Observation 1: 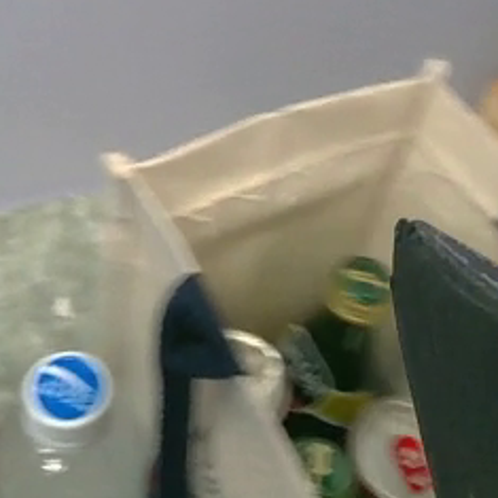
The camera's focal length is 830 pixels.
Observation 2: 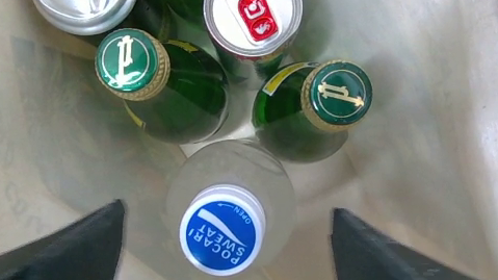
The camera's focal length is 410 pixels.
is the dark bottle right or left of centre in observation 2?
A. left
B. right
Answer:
A
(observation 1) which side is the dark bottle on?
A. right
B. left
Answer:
A
